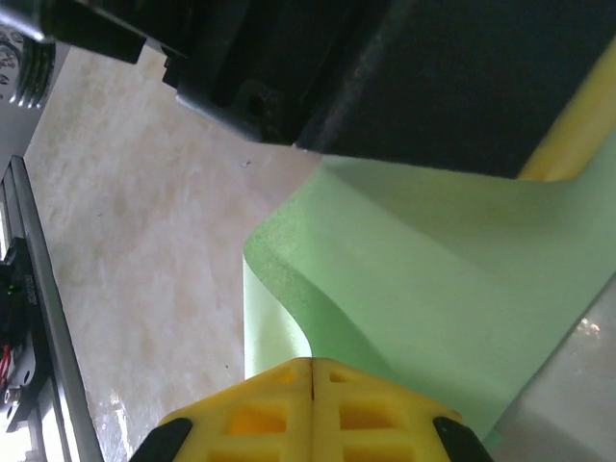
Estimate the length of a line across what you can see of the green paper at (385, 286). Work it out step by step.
Physical size ~ 10.8 cm
Opposite edges: (261, 286), (602, 286)
Apparent size = 602 - 261 = 341 px
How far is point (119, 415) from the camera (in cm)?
20.3
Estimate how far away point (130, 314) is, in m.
0.219
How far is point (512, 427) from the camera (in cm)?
9.0
